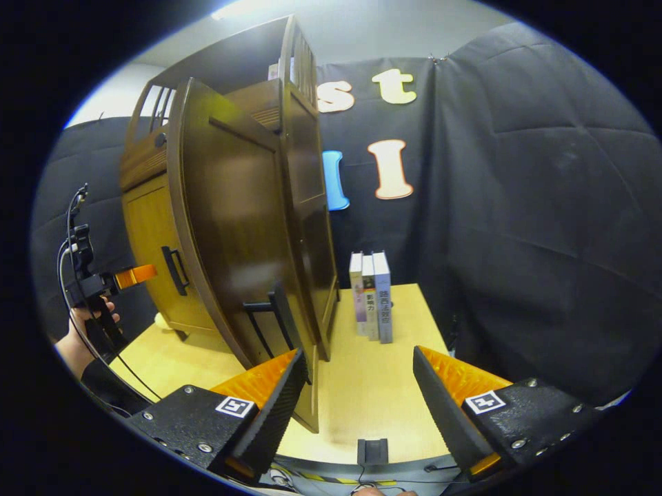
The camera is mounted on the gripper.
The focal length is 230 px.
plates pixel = No plates in view
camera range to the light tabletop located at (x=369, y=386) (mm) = 396
